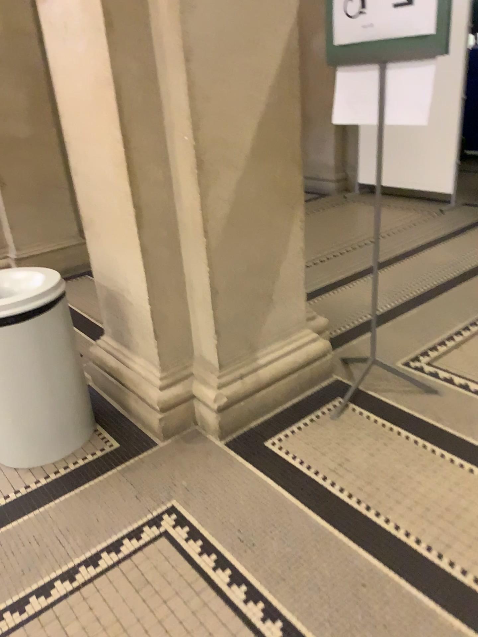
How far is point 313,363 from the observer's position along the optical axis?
8.41 feet

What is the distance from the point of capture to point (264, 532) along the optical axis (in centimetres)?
180

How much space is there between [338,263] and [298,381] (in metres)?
1.88

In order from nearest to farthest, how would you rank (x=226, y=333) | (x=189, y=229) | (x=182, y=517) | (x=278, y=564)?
(x=278, y=564)
(x=182, y=517)
(x=189, y=229)
(x=226, y=333)

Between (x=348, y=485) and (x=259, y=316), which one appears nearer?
(x=348, y=485)

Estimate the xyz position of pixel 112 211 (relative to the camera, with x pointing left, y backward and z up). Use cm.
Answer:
(52, -214, 42)

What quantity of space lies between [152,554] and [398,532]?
2.69 feet

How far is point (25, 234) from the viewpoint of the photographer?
13.7 feet

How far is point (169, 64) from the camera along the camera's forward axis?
6.03 feet

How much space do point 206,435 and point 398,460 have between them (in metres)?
0.80

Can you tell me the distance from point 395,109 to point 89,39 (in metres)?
1.14

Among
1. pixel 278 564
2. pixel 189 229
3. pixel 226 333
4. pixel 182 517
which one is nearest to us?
pixel 278 564

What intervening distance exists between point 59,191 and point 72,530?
3.09 metres

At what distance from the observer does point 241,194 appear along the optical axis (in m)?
2.07

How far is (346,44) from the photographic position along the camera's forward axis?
2.02 metres

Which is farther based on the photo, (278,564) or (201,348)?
(201,348)

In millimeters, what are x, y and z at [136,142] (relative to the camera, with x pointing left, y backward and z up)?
(372, -1916, 632)

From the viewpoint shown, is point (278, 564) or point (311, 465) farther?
point (311, 465)

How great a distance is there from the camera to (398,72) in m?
1.94

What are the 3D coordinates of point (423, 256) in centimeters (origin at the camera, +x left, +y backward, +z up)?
(-145, -420, 48)

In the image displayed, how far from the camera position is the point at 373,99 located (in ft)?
6.74

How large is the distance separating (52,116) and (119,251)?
2450 millimetres

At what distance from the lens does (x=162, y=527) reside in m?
1.85
